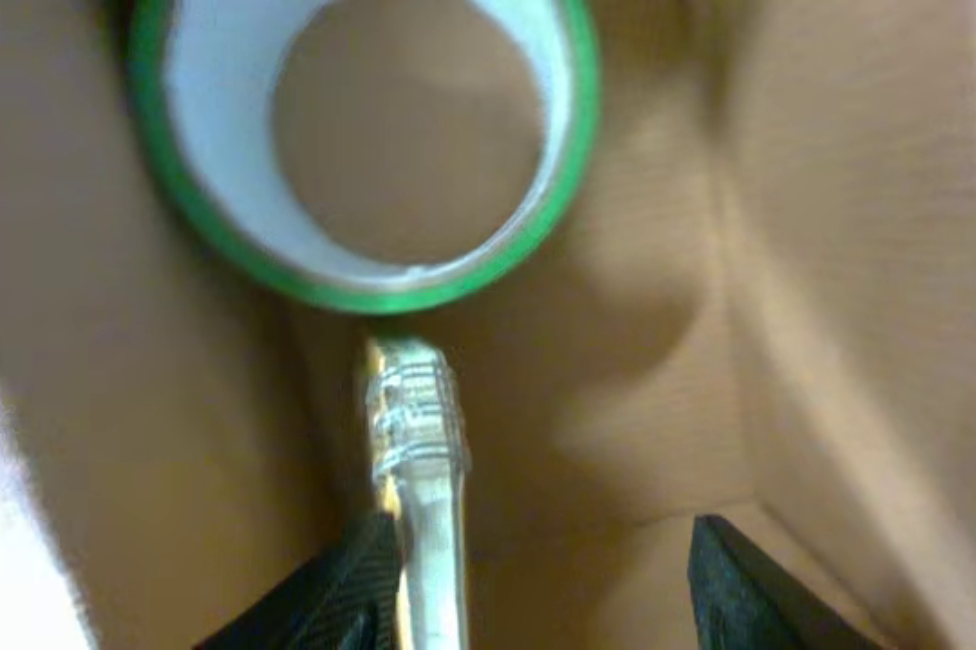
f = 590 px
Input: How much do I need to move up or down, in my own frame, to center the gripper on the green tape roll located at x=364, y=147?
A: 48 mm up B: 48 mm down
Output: A
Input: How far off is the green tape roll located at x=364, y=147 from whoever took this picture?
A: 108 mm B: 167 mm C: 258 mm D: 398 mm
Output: B
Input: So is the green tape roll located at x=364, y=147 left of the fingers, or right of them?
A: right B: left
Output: B
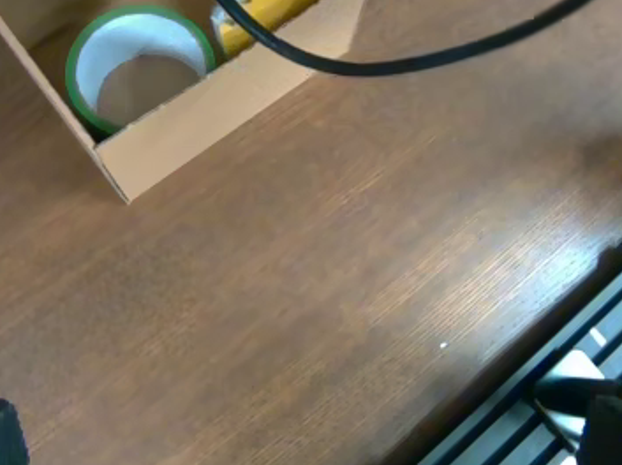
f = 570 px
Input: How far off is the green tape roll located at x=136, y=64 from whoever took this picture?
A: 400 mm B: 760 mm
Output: A
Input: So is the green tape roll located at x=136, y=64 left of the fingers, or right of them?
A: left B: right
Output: A
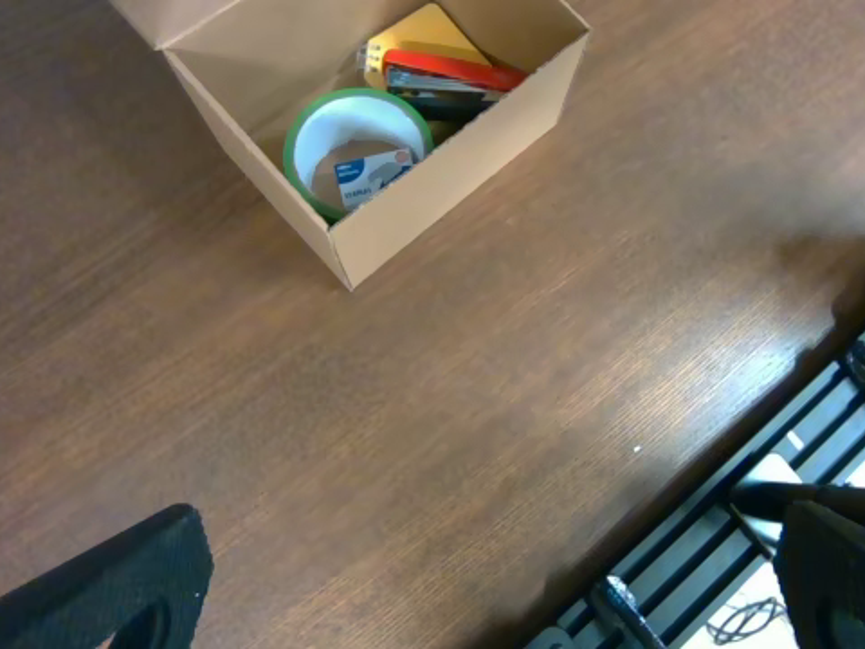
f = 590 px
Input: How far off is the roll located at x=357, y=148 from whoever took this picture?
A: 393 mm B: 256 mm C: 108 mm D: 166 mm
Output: A
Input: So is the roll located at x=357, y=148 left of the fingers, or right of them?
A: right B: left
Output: B
